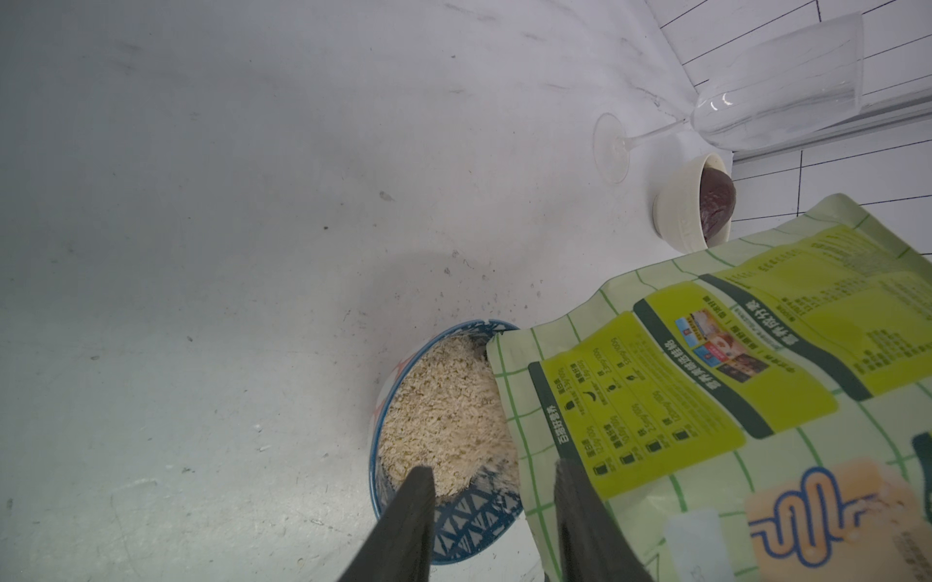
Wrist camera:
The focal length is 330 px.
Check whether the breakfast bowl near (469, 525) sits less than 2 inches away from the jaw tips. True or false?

False

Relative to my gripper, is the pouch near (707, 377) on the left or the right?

right

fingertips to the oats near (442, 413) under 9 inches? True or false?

True

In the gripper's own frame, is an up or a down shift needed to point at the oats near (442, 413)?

It's down in the gripper's frame.

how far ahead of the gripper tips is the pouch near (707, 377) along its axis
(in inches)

About 1.7 inches along the axis.

